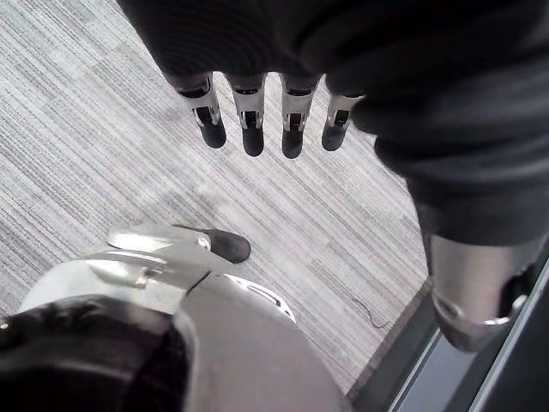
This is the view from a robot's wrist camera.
Looking through the camera, the spot at (x=244, y=209) is about 58.3 centimetres away.
From the lens, the spot at (x=177, y=342) is about 11.8 centimetres away.
Of the spot at (x=201, y=374) and the floor at pixel (x=104, y=154), the one with the larger depth is the floor at pixel (x=104, y=154).
